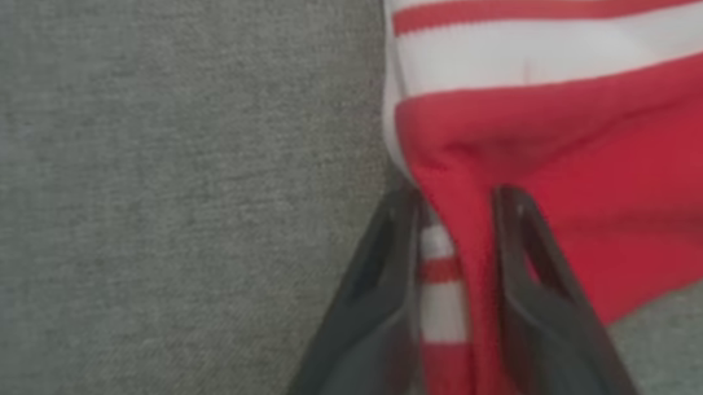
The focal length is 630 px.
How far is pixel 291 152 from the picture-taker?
0.128 metres

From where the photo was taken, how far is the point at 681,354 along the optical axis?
12.1cm

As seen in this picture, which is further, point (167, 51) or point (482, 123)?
point (167, 51)

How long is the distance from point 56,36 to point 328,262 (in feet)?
0.225

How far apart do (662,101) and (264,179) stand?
7.9 cm

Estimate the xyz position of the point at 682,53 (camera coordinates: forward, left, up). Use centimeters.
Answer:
(11.4, -6.5, 2.8)

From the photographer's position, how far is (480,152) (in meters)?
0.111

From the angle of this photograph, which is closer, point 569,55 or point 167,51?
point 569,55

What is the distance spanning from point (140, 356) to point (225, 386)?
0.016m

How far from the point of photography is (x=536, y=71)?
110mm

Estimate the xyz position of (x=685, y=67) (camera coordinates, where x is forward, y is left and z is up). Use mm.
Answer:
(114, -65, 25)

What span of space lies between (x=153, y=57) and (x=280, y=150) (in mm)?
31

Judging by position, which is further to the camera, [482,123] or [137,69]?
[137,69]

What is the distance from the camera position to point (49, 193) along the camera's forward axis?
128 millimetres

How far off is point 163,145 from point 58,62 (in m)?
0.026

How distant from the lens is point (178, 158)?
0.128 m

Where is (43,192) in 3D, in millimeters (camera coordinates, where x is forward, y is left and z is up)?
(127, 55, 1)

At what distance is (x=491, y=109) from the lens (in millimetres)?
108

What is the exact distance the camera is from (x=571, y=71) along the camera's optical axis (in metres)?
0.111

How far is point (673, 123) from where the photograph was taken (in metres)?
0.117
